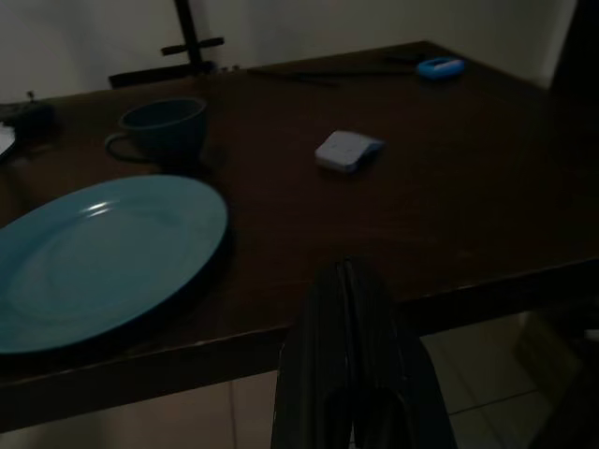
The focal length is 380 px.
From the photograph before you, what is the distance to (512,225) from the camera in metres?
0.292

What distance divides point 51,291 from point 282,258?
0.167 meters

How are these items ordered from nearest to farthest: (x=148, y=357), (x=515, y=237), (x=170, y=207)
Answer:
(x=148, y=357) → (x=515, y=237) → (x=170, y=207)

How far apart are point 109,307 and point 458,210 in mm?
270

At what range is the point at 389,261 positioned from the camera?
267 millimetres

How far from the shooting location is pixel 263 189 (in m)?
0.375

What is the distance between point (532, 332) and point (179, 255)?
2.724 feet

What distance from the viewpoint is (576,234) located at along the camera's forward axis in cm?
27.5

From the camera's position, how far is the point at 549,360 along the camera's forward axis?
2.600ft

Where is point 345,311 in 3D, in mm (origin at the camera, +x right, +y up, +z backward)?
(9, -19, -79)

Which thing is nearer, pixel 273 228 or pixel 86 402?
pixel 86 402

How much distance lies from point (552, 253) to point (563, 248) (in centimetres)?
1.0

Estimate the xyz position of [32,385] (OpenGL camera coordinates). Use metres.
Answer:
(-0.150, -0.092, -0.217)

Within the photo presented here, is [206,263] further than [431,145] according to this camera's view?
No

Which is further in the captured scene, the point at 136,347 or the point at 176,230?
the point at 176,230

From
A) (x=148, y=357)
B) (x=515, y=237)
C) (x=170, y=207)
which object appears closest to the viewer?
(x=148, y=357)

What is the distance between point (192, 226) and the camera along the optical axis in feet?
1.052

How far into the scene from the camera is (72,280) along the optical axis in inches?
11.21

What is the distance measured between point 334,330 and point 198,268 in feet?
0.661

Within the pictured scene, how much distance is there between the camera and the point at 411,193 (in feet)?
1.125

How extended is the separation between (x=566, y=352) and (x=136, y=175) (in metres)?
0.830

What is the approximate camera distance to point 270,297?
0.817 ft

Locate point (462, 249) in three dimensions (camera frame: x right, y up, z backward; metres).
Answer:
(0.114, -0.020, -0.271)
